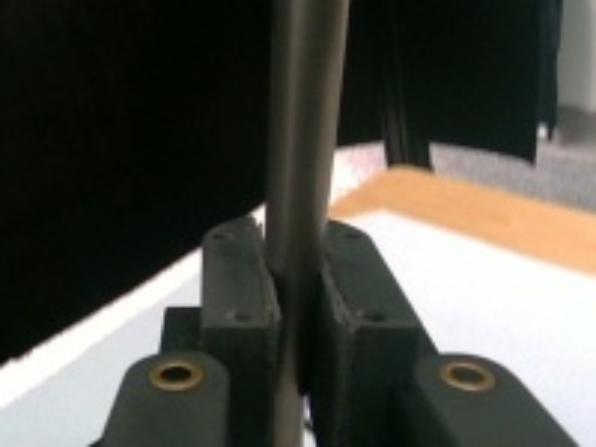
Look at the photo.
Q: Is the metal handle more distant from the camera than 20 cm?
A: no
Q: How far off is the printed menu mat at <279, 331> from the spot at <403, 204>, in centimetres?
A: I can't see the printed menu mat here.
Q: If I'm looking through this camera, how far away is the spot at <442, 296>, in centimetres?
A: 44.0 cm
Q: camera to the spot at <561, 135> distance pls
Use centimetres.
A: 199.4 cm
